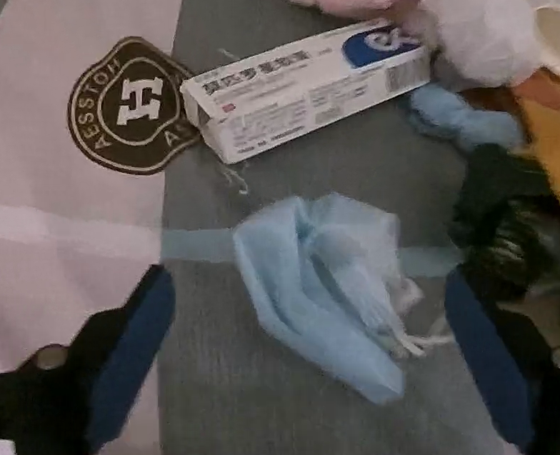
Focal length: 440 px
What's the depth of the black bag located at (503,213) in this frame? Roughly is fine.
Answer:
Somewhere near 7 inches.
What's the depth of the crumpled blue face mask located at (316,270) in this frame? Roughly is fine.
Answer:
Somewhere near 6 inches.
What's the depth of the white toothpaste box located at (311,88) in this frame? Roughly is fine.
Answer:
Somewhere near 8 inches.
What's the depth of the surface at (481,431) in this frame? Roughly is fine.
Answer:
Somewhere near 7 inches.
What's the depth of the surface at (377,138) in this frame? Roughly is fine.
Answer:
Somewhere near 9 inches.
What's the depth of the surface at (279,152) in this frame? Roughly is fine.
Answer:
Somewhere near 8 inches.
